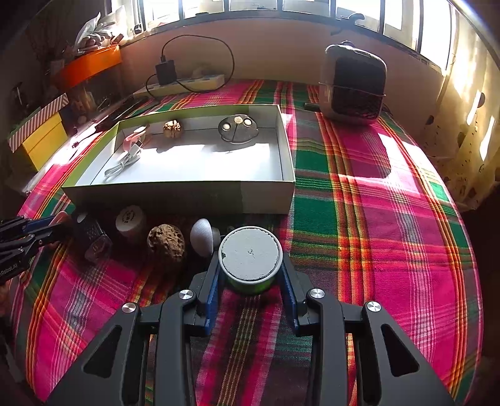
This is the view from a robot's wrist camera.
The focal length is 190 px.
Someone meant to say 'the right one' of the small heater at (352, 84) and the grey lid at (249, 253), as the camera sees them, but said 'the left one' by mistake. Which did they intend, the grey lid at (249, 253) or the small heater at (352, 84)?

the small heater

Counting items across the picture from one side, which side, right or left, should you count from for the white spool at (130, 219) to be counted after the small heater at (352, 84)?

right

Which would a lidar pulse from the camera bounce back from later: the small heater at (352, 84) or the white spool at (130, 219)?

the small heater

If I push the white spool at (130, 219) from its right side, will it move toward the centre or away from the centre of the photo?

away from the centre

